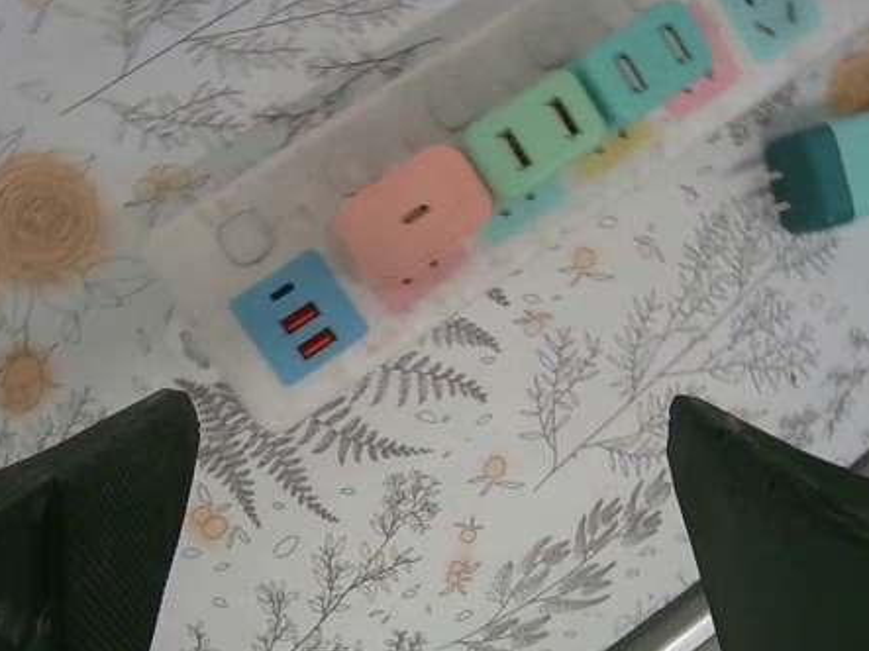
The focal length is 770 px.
Of the green square plug at x=534, y=132 and the loose teal plug at x=842, y=167, the object with the larger distance to the gripper's fingertips is the loose teal plug.
From the pink square plug at x=412, y=210, the spot where the green square plug at x=534, y=132 is lies, in the camera's frame, 3 centimeters right, 2 centimeters up and 0 centimeters forward.
For the loose teal plug at x=842, y=167 to get to the teal square plug at x=650, y=61, it must be dragged across the image to the left.
the on-screen vertical direction for getting the teal square plug at x=650, y=61 to the loose teal plug at x=842, y=167 is down
